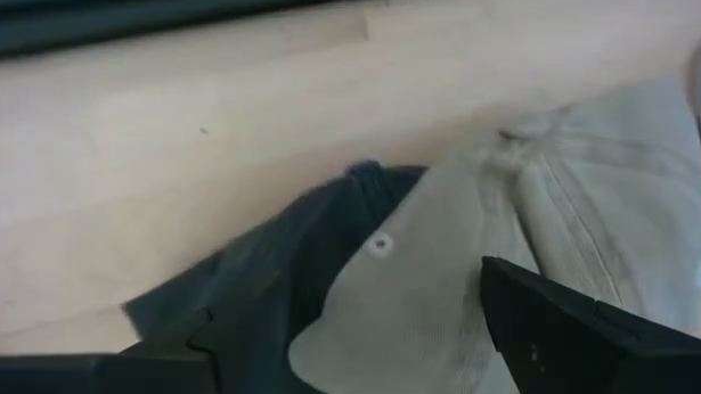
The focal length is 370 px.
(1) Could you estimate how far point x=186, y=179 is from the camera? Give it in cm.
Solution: 16
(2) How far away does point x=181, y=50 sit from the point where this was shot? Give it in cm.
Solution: 16
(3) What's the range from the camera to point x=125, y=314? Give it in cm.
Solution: 16
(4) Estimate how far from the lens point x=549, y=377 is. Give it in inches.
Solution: 3
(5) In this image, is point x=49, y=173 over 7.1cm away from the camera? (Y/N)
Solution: Y.
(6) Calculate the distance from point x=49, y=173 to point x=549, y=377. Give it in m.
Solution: 0.19
